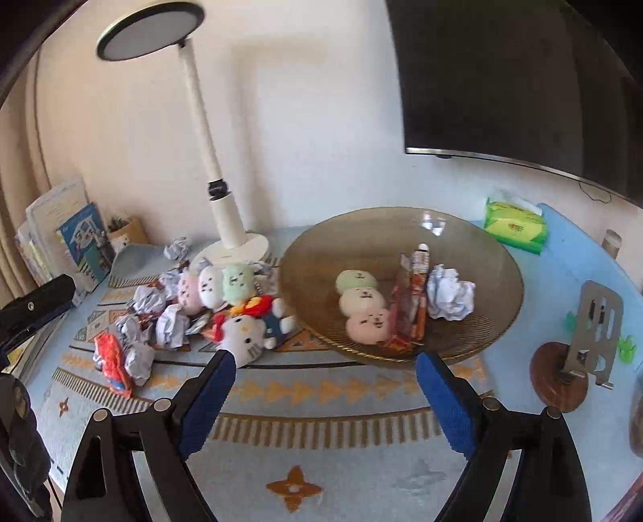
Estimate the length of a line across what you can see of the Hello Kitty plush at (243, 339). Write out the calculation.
Actual span ≈ 5.3 cm
Edges: (227, 317), (257, 358)
Span in pixels = √((257 − 227)² + (358 − 317)²) = 51 px
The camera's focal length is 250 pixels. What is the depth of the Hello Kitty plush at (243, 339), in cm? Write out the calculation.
Distance from the camera = focal length × actual span ÷ span in pixels = 250 × 5.3 ÷ 51 = 26.0 cm
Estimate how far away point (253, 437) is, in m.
0.187
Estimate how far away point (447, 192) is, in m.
0.430
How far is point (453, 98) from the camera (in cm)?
23.8
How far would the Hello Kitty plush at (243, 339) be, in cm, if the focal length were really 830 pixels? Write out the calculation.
Distance from the camera = focal length × actual span ÷ span in pixels = 830 × 5.3 ÷ 51 = 86.3 cm
